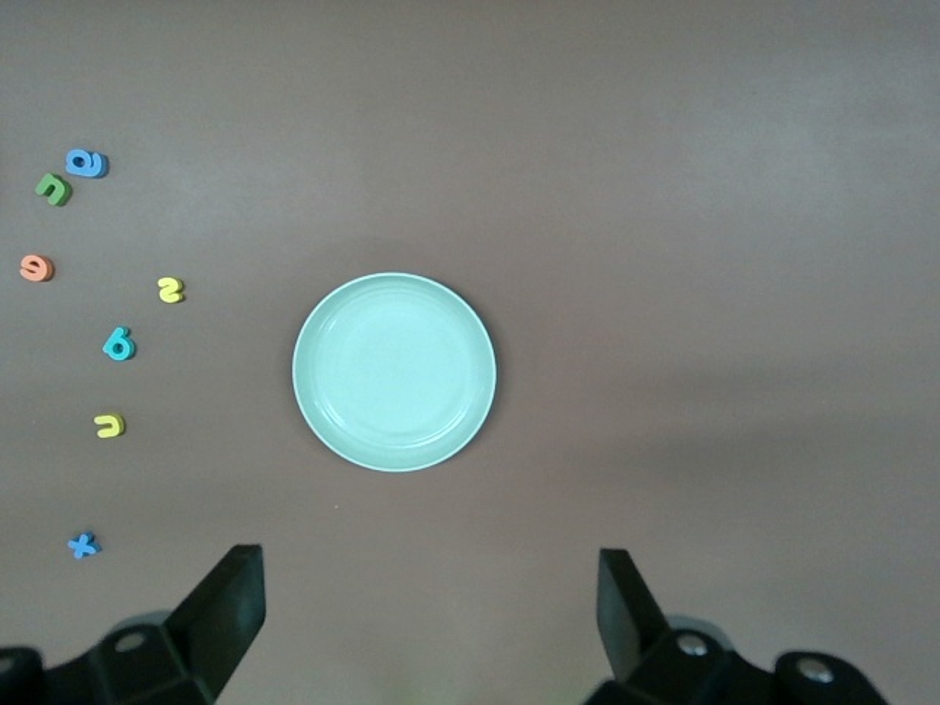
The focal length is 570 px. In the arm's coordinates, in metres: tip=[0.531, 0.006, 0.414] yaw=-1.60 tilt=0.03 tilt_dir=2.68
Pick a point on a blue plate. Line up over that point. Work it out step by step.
Blue plate: pixel (392, 353)
Spot straight below the gripper: (464, 356)
Offset right in the picture ~ -0.071 m
Offset up in the picture ~ 0.004 m
Picture right, in the arm's axes = (cos(yaw), sin(yaw)) = (cos(-1.60), sin(-1.60)) = (-0.029, -1.000)
Picture up, in the arm's axes = (-sin(yaw), cos(yaw)) = (1.000, -0.029)
Move = offset right * picture right + offset up * picture up = -0.071 * (-0.029, -1.000) + 0.004 * (1.000, -0.029) = (0.006, 0.071) m
Goal = tip + move = (0.531, 0.006) + (0.006, 0.071) = (0.537, 0.077) m
Distance to move = sqrt(0.006**2 + 0.071**2) = 0.071 m
Lined up before moving (within 0.02 m)? 0.071 >= 0.02, so no
